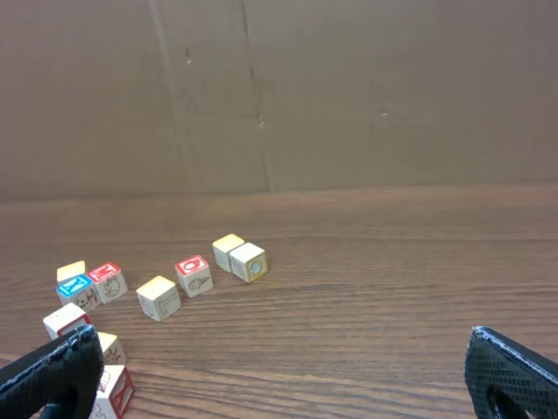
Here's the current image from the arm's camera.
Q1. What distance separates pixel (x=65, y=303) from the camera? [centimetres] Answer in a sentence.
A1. The range from the camera to pixel (x=65, y=303) is 41.1 cm.

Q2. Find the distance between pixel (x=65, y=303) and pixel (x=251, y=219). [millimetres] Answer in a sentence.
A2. distance from pixel (x=65, y=303) to pixel (x=251, y=219) is roughly 265 mm

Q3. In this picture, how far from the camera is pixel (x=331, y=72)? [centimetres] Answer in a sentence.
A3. From where the picture was taken, pixel (x=331, y=72) is about 55.7 cm away.

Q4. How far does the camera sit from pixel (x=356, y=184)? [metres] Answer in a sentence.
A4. In camera coordinates, pixel (x=356, y=184) has a depth of 0.624 m.

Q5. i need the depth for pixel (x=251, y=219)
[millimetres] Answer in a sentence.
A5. Seen from the camera, pixel (x=251, y=219) lies at a depth of 572 mm.

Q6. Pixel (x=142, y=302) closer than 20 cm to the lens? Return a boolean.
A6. False

